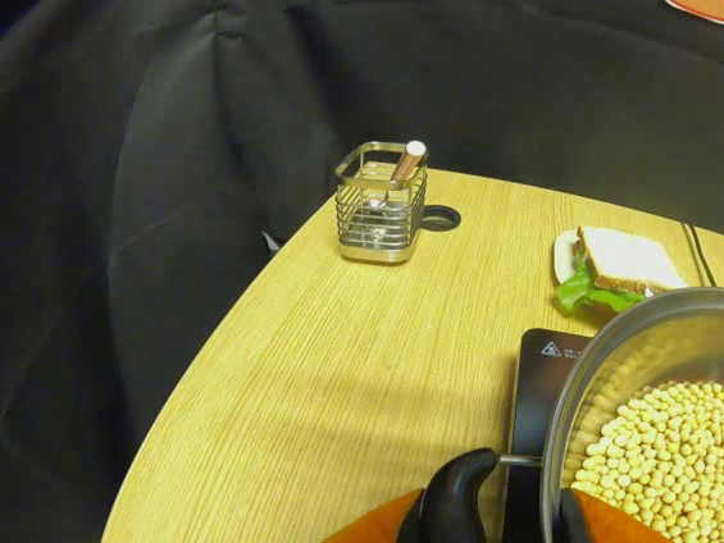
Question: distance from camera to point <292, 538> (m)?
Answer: 0.192 metres.

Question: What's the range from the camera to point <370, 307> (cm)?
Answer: Its depth is about 35.7 centimetres.

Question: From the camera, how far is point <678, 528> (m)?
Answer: 0.116 metres or so.

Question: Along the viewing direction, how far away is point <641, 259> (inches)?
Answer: I'd say 13.5 inches.

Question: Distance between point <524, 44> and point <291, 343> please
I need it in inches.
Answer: Looks like 20.6 inches.

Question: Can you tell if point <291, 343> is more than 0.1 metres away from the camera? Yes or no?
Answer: Yes

